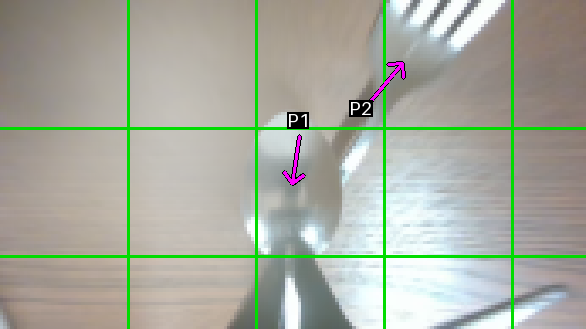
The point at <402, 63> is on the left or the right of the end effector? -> Right
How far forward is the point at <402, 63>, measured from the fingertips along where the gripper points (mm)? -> 18 mm
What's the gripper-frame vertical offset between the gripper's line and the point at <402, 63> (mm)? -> Up 62 mm
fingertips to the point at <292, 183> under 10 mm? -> No
